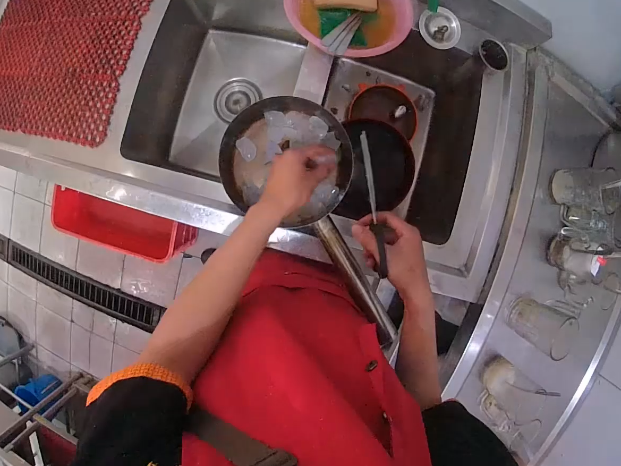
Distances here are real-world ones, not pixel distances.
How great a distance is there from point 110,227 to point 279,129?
90.1 cm

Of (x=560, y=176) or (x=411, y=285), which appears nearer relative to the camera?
(x=411, y=285)

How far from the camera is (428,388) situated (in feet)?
1.332

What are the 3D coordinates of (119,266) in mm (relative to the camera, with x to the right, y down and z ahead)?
(-933, 170, 1409)

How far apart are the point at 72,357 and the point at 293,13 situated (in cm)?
202.5

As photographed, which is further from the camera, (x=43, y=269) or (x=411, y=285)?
(x=43, y=269)

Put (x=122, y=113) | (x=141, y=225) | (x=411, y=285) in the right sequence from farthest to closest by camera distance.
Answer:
(x=141, y=225) > (x=122, y=113) > (x=411, y=285)

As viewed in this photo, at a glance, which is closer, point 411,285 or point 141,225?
point 411,285

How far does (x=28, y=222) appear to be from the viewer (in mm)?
1321

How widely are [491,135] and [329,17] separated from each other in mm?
386

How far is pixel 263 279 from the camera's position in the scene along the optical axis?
1.516ft

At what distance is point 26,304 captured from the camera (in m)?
1.417

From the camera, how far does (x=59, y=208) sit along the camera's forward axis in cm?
106.3

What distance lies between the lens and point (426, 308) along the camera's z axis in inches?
15.90

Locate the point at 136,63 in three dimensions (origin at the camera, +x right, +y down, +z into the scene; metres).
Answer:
(-0.331, -0.333, 0.508)

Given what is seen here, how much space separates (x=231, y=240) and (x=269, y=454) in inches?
9.72

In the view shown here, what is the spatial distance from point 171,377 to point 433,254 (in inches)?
19.81

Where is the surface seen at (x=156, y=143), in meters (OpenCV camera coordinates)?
(-0.363, -0.216, 0.697)

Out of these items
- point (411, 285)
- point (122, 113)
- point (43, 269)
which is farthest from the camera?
point (43, 269)

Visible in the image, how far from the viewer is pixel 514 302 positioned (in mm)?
582

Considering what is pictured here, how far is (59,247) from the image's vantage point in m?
1.381

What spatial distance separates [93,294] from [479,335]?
68.68 inches

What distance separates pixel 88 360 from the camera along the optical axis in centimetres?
147.5
